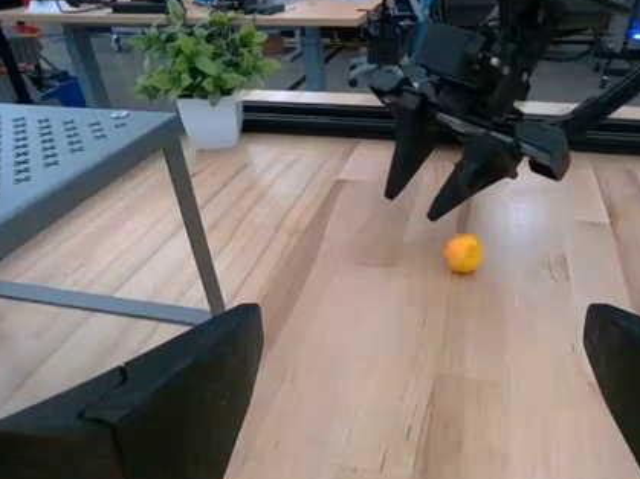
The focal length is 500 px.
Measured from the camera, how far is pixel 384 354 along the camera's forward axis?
1.069 ft

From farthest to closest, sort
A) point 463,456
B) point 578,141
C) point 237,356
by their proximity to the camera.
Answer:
point 578,141, point 463,456, point 237,356

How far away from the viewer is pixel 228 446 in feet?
0.302

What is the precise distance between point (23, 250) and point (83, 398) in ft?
1.557

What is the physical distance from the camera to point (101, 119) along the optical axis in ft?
0.934

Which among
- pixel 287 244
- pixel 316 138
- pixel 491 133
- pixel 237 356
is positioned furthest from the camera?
pixel 316 138

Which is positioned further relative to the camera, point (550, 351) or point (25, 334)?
point (25, 334)

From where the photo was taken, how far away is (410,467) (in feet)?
0.841

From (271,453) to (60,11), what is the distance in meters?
2.365

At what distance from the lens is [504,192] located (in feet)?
1.636

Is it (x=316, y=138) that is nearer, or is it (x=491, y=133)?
(x=491, y=133)

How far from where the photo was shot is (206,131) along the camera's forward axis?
0.631 meters

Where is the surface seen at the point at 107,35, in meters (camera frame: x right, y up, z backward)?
(-1.553, 1.511, -3.885)

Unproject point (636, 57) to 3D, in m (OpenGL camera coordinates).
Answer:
(2.323, 1.348, -3.363)

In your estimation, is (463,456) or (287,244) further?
(287,244)

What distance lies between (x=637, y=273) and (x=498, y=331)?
141 millimetres

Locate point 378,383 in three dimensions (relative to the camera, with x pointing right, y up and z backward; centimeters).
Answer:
(3.7, -9.0, -30.7)

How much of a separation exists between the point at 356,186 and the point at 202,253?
0.241m

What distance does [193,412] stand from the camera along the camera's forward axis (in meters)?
0.079

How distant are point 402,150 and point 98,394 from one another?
37.0cm

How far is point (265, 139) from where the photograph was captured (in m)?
0.669

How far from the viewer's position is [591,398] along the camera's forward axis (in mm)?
277

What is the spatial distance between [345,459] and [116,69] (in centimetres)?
386.5
